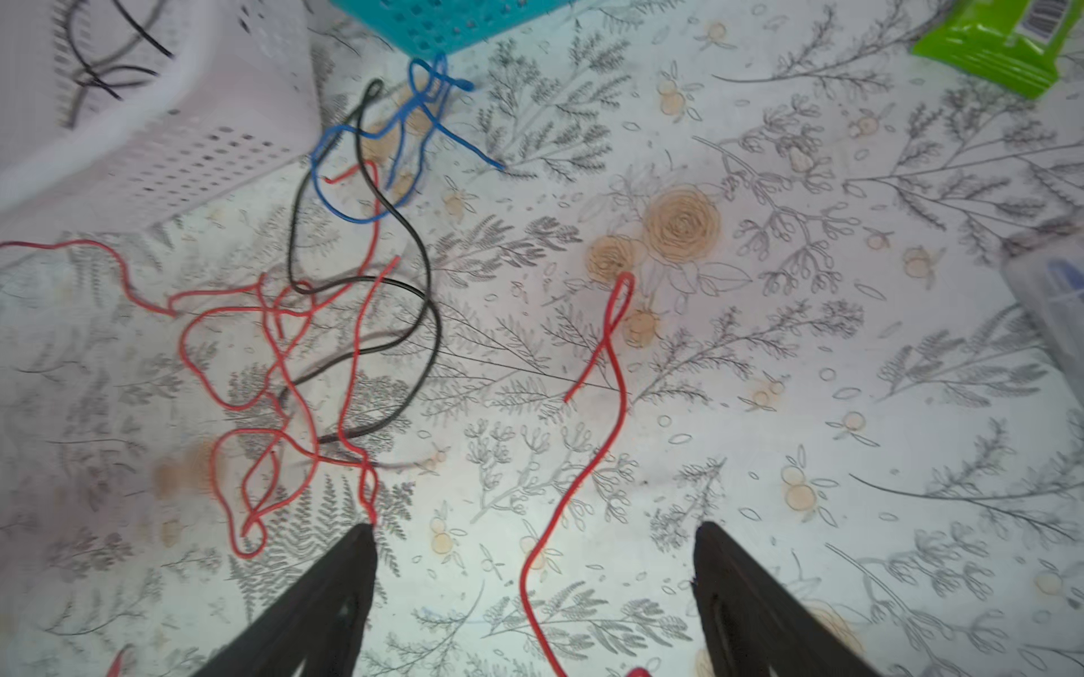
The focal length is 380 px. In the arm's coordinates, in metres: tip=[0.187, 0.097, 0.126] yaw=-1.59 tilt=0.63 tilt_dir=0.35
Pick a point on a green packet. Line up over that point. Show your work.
Green packet: at (980, 38)
Spot straight below the gripper: (591, 457)
Error right in the image ~ 0.178 m
Error up in the image ~ 0.183 m
Image right, in the arm's axes = (cos(yaw), sin(yaw)) = (cos(-1.59), sin(-1.59)) = (-0.019, -1.000)
Image up, in the arm's axes = (-sin(yaw), cos(yaw)) = (1.000, -0.019)
Move = error right * image right + error up * image up = 0.178 * (-0.019, -1.000) + 0.183 * (1.000, -0.019) = (0.180, -0.181) m
Target = tip + move = (0.187, 0.097) + (0.180, -0.181) = (0.367, -0.084) m
Length of the move = sqrt(0.180**2 + (-0.181)**2) = 0.255 m
Already lined up (within 0.02 m)? 0.255 >= 0.02, so no
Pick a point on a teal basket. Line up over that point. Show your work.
Teal basket: at (427, 26)
Spot straight below the gripper: (591, 457)
Error right in the image ~ -0.088 m
Error up in the image ~ 0.227 m
Image right, in the arm's axes = (cos(yaw), sin(yaw)) = (cos(-1.59), sin(-1.59)) = (-0.019, -1.000)
Image up, in the arm's axes = (-sin(yaw), cos(yaw)) = (1.000, -0.019)
Move = error right * image right + error up * image up = -0.088 * (-0.019, -1.000) + 0.227 * (1.000, -0.019) = (0.229, 0.084) m
Target = tip + move = (0.187, 0.097) + (0.229, 0.084) = (0.416, 0.181) m
Length of the move = sqrt(0.229**2 + 0.084**2) = 0.244 m
Already lined up (within 0.02 m)? 0.244 >= 0.02, so no
